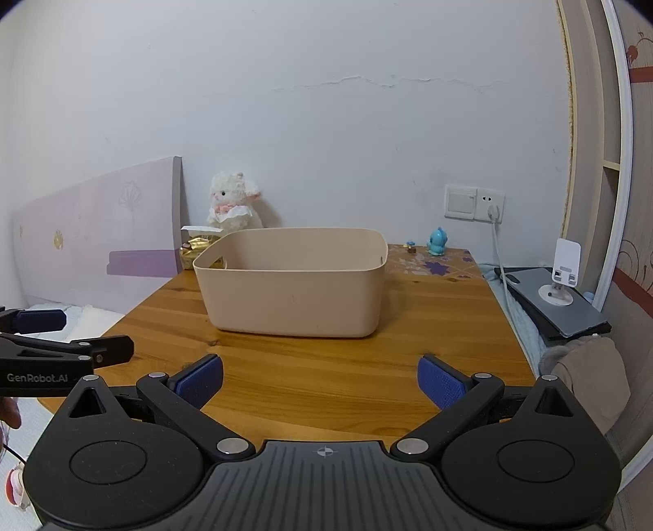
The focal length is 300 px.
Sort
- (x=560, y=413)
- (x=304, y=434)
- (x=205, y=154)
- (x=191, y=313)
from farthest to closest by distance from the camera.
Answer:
(x=205, y=154)
(x=191, y=313)
(x=304, y=434)
(x=560, y=413)

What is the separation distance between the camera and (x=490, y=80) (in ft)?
1.91

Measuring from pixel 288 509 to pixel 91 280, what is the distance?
1.36m

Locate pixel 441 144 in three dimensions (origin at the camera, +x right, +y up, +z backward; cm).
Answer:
(30.5, 37.2, -69.9)

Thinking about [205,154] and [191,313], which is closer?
[191,313]

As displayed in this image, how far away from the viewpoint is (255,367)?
408 mm

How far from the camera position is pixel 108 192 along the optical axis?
0.87 metres

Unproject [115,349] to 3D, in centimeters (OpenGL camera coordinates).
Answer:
(-13.9, -4.2, -16.3)

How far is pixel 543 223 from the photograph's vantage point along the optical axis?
72.3cm

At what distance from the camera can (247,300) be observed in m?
0.43

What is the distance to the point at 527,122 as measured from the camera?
61.0 cm

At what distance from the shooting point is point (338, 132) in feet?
2.42

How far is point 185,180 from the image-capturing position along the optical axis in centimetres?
87.1

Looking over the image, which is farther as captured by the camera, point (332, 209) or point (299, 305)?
point (332, 209)

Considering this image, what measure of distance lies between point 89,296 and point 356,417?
127.1 centimetres

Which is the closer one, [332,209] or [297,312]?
[297,312]

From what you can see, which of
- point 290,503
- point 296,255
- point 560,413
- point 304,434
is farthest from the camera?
point 296,255

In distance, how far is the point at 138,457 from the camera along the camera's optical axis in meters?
0.05

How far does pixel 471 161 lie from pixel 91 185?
131.5 centimetres

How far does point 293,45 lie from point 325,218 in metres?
0.52

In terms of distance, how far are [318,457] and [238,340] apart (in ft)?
1.43

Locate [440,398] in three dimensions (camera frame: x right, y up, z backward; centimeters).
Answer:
(4.5, -4.5, -10.9)

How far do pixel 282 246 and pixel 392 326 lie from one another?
10.59 inches
